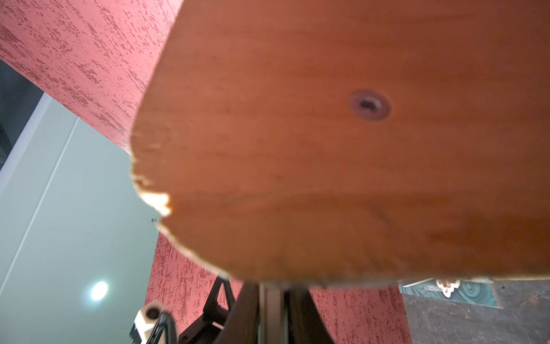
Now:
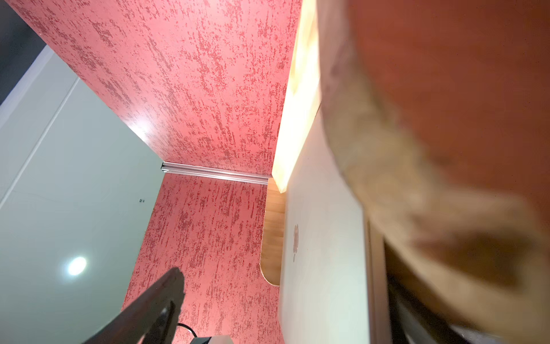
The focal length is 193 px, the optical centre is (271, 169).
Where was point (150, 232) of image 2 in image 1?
[159, 248]
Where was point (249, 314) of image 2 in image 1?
hidden
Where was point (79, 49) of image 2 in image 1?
[70, 90]
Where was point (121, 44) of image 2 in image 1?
[105, 79]
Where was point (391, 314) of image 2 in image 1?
on the gripper
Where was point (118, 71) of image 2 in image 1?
[107, 104]
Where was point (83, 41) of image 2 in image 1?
[73, 82]
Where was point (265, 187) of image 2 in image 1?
hidden
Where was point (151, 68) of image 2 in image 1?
[136, 97]
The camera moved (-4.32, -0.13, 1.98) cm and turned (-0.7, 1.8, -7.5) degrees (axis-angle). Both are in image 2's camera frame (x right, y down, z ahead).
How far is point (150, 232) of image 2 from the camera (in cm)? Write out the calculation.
Match in image 1: (159, 248)
Lens distortion: small
Corrected for the turn = (159, 248) rotated by (0.7, -1.8, 7.5) degrees = (142, 231)
Shift in x = 142 - 150 = -8 px, too small to triangulate
Depth ≈ 79.7 cm
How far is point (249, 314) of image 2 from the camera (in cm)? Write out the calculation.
Match in image 1: hidden, so can't triangulate
Depth ≈ 69.4 cm
